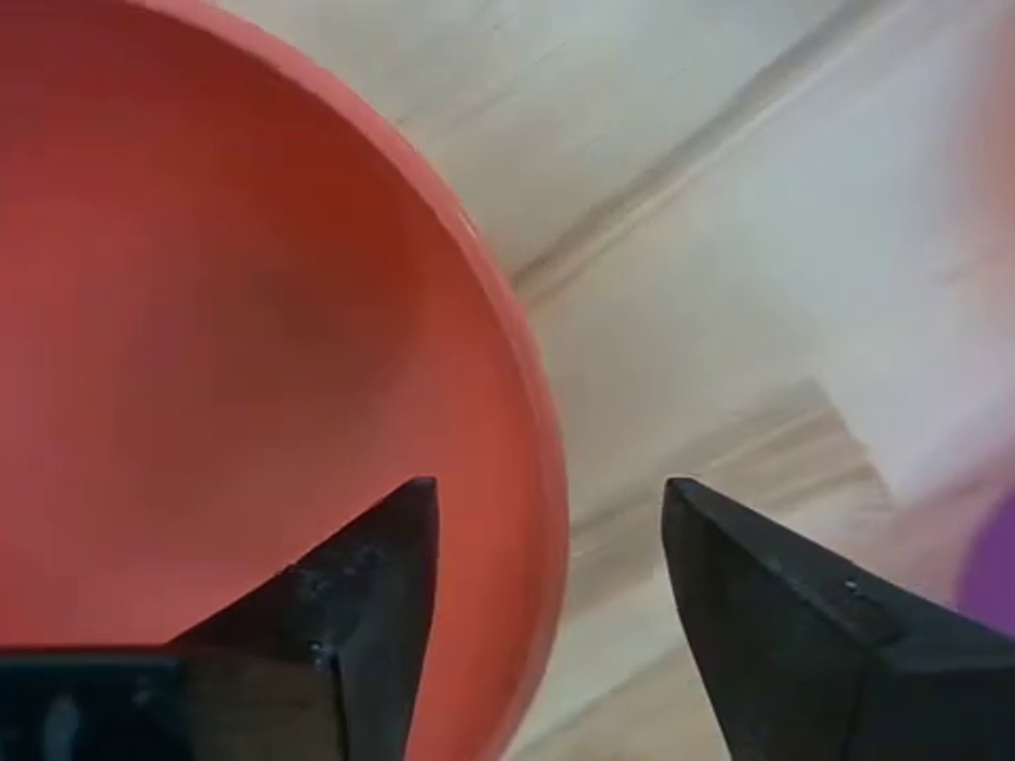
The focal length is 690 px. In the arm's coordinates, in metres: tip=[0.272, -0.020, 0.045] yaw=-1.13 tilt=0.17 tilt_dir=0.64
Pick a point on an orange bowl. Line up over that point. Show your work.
Orange bowl: pixel (168, 330)
Where the gripper would land: (543, 436)
Gap right in the image: about -0.089 m
Gap up in the image: about 0.022 m
Image right, in the arm's axes = (cos(yaw), sin(yaw)) = (cos(-1.13), sin(-1.13)) = (0.427, -0.904)
Image up, in the arm's axes = (-sin(yaw), cos(yaw)) = (0.904, 0.427)
Move = gap right * image right + gap up * image up = -0.089 * (0.427, -0.904) + 0.022 * (0.904, 0.427) = (-0.018, 0.090) m
Target = tip + move = (0.272, -0.020) + (-0.018, 0.090) = (0.254, 0.070) m
Distance to move = sqrt((-0.018)^2 + 0.090^2) = 0.092 m
Lined up already (within 0.02 m)? 0.092 >= 0.02, so no
